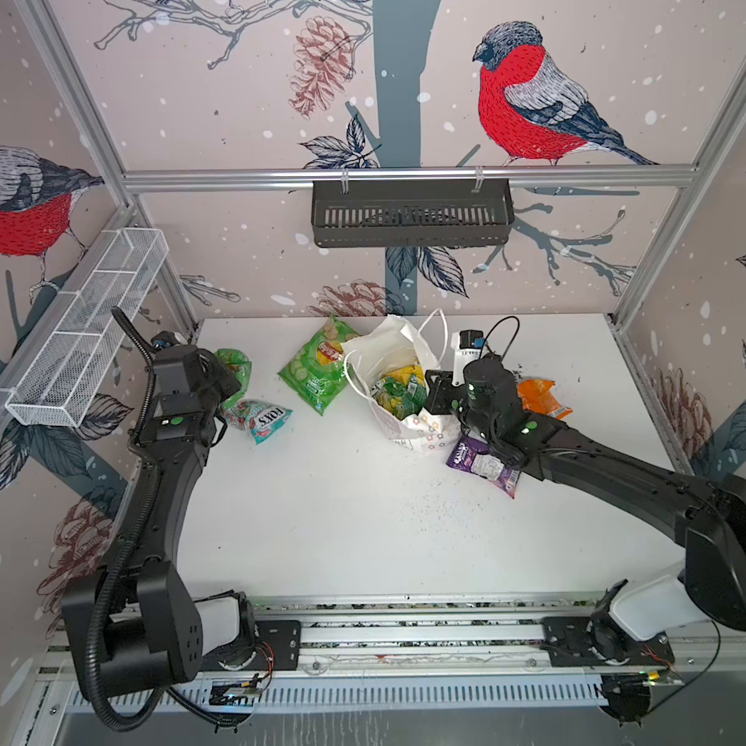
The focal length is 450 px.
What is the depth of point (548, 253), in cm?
112.5
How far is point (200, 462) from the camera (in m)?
0.574
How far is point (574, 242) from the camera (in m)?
1.101
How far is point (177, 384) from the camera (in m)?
0.618
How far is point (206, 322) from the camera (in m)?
1.236
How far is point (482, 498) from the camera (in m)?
0.910
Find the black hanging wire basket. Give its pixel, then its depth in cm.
(344, 216), 94.8 cm
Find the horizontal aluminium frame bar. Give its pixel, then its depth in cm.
(340, 175), 91.4 cm
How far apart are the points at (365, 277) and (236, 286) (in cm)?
34.0
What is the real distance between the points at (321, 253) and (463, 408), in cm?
60.2
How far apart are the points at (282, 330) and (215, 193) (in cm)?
38.8
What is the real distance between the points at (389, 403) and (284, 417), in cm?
24.2
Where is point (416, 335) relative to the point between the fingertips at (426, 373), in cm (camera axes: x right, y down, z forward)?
-1.8, -7.1, 0.3
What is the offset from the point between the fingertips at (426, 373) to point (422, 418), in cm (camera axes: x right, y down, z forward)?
-0.9, 7.8, -2.4
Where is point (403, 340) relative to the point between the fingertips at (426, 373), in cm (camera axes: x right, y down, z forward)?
-4.0, -6.2, 4.3
